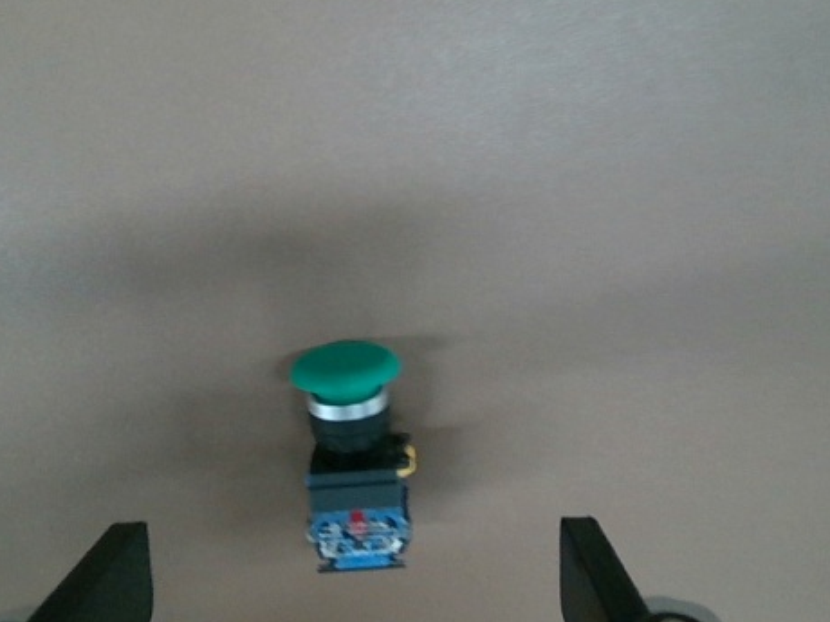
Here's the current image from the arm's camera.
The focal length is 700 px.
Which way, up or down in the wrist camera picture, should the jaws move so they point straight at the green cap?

up

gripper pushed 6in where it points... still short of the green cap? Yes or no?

no

